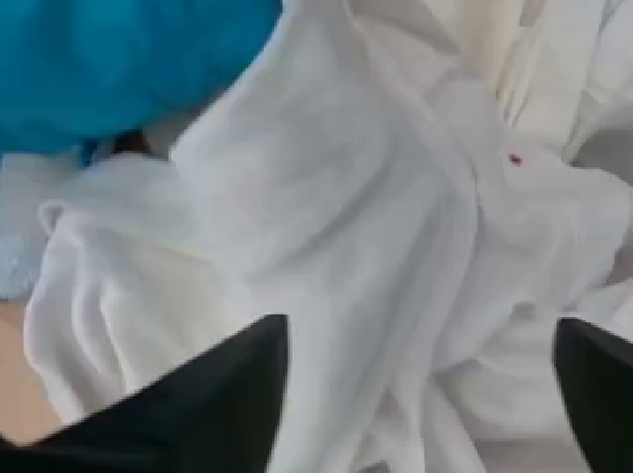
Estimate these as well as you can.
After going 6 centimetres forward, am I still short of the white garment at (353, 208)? yes
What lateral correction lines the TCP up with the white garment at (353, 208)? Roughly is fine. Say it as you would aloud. left: two centimetres
